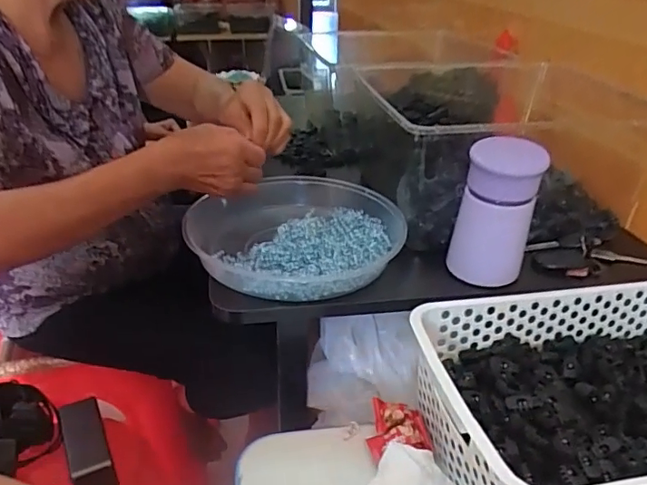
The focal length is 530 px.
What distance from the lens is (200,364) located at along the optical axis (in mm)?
826

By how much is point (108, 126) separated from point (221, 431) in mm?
700

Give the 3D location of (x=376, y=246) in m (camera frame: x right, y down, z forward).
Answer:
(0.056, 0.006, 0.583)

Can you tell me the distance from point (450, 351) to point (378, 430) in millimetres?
104

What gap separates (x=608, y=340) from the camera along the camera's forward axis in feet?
1.801

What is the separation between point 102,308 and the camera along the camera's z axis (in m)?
0.800

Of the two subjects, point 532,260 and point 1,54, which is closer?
point 532,260

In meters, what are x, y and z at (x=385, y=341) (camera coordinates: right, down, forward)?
(0.062, 0.104, 0.546)

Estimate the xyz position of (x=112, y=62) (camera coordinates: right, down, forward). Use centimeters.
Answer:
(-34.4, -28.8, 87.6)

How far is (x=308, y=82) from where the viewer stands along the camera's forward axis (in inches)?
80.39

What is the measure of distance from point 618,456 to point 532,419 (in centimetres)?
6.7

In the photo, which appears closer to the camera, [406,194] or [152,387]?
[406,194]

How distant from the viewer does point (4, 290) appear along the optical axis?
0.772 m

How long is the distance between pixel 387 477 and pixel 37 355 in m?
0.648

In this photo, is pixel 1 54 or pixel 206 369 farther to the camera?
pixel 206 369

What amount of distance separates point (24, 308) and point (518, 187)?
27.06 inches

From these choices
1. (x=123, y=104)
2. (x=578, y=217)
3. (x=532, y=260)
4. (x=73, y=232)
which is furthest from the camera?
(x=123, y=104)

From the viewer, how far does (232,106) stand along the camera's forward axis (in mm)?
685

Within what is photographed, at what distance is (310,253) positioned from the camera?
53.3cm

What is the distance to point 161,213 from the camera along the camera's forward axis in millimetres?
922

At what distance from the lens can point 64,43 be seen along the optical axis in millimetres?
788

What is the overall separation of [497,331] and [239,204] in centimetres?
36.4

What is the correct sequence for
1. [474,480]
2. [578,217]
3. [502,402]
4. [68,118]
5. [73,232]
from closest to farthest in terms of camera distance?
[474,480]
[502,402]
[73,232]
[578,217]
[68,118]
